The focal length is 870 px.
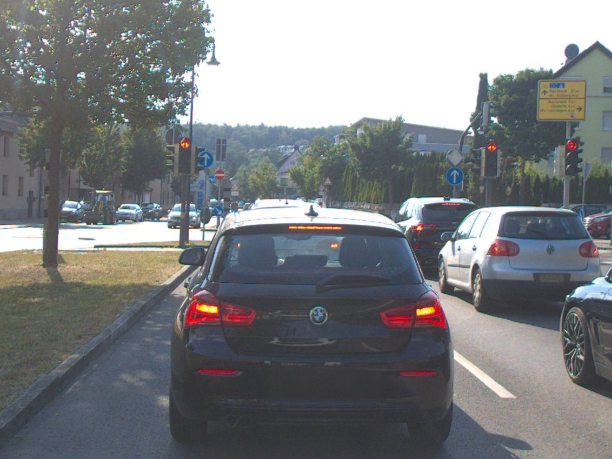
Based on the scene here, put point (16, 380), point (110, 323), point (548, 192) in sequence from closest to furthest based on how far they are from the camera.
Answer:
point (16, 380) < point (110, 323) < point (548, 192)

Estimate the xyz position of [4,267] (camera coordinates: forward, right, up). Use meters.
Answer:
(17.72, -6.18, -0.74)

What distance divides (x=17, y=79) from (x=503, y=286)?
10.0 meters

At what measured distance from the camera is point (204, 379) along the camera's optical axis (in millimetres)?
4870

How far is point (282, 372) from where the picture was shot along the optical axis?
15.2 ft

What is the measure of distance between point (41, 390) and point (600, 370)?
4505 mm

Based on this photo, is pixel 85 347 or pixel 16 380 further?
pixel 85 347

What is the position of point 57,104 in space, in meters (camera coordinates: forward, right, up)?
(15.41, -4.44, 2.13)

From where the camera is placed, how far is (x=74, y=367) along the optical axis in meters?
7.24

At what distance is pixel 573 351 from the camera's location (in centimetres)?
796

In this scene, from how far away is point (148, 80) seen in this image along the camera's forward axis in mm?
15871

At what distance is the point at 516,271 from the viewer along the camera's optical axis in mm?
12096

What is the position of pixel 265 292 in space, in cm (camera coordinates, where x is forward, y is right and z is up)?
(488, -23, -33)

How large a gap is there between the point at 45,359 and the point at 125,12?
413 inches

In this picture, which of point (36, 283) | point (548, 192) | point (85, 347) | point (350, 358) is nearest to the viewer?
point (350, 358)

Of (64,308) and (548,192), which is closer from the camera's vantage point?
(64,308)

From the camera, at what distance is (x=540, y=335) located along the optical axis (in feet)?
33.8

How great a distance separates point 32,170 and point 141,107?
2153 inches

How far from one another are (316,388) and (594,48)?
231 feet

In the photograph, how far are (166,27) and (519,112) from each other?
131ft

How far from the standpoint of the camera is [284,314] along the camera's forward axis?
486 centimetres

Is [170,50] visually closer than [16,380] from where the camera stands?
No

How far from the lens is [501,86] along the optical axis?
180 feet
